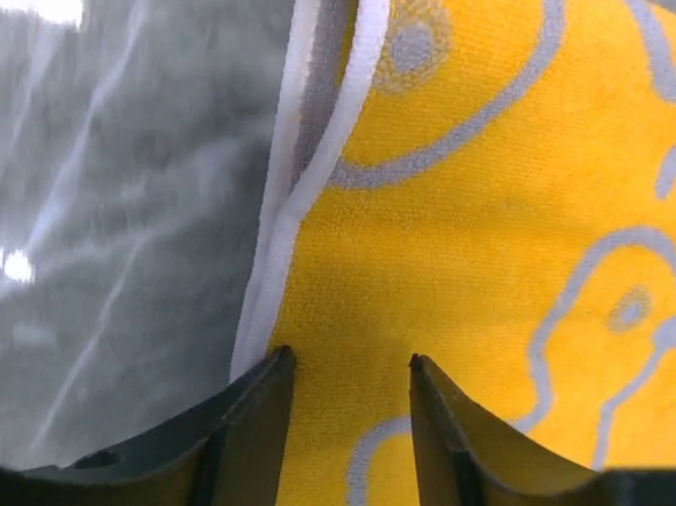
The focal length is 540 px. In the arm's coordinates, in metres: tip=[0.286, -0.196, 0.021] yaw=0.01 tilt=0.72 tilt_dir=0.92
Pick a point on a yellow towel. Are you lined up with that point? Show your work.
Yellow towel: at (560, 195)
Where the gripper would land if it went straight down: (342, 359)
Gap right in the picture ≈ 0.071 m
Gap up in the picture ≈ 0.043 m
Picture right, in the arm's axes = (cos(yaw), sin(yaw)) = (cos(0.01), sin(0.01)) = (1.000, 0.010)
Picture up, in the arm's axes = (-sin(yaw), cos(yaw)) = (-0.010, 1.000)
Move = gap right · picture right + gap up · picture up = 0.071 · (1.000, 0.010) + 0.043 · (-0.010, 1.000) = (0.071, 0.044) m
Target = tip + move = (0.286, -0.196) + (0.071, 0.044) = (0.357, -0.152) m
Distance to move = √(0.071² + 0.044²) = 0.084 m
Lined up (within 0.02 m)? 0.084 ≥ 0.02, so no
